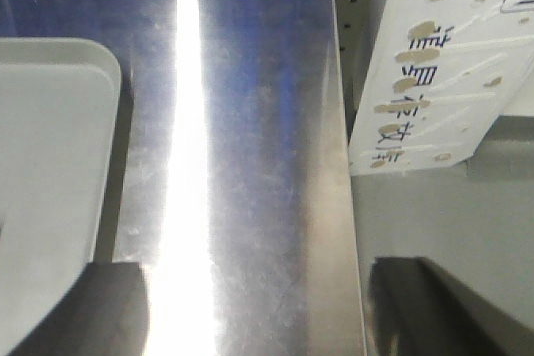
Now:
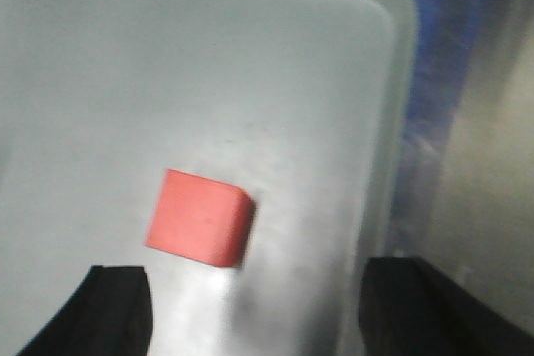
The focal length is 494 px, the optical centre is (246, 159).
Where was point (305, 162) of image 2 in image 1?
[41, 193]
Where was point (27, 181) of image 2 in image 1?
out of view
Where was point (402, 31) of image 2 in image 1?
[119, 83]
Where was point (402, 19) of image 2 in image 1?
[118, 74]
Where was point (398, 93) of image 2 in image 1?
[116, 127]
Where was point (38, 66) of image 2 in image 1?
out of view
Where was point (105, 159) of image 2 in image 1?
out of view
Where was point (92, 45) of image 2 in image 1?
out of view
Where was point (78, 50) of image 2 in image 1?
out of view
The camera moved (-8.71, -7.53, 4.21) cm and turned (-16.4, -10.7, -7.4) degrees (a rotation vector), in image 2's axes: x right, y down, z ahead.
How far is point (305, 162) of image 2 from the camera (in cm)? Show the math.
Same point in image 1: (41, 193)
Lens distortion: small
Corrected for the turn = (41, 193) rotated by (16.4, 10.7, 7.4) degrees = (145, 32)
Shift in x = 145 - 305 = -160 px
Pixels from centre = 145 - 246 = -101 px
Depth = (focal length × move right - pixels from centre × move ahead) / shift = (494 × (-8.71) - (-101) × 4.21) / (-160) = (-4302.74 - (-425.21)) / (-160) = -3877.53 / (-160) = 24.2 cm
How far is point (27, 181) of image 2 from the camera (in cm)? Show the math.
Same point in image 1: out of view, so can't triangulate
Depth ≈ 27.4 cm
